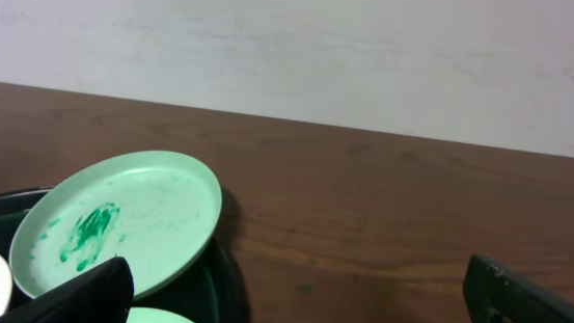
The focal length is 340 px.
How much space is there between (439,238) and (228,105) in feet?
1.411

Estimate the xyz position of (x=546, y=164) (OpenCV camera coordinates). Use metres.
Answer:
(0.414, 0.005, 0.526)

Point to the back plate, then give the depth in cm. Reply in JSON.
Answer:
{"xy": [119, 225], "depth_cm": 33.0}

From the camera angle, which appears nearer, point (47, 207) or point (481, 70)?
point (47, 207)

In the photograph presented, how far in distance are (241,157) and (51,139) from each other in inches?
11.60

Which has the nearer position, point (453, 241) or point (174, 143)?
point (453, 241)

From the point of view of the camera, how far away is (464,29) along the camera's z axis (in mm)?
494

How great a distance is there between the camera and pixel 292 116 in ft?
2.031

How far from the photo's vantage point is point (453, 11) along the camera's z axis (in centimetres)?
48.6

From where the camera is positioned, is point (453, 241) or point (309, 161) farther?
point (309, 161)

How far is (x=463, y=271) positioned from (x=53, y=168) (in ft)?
1.670

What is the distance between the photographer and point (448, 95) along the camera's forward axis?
54.4cm

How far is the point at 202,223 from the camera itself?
32.6 centimetres

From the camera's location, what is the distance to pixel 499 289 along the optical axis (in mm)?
81

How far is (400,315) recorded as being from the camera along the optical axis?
281 millimetres

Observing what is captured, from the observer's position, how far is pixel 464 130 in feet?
1.854

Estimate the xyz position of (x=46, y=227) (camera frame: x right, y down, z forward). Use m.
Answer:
(-0.232, 0.064, 0.325)

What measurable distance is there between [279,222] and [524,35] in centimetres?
44.7
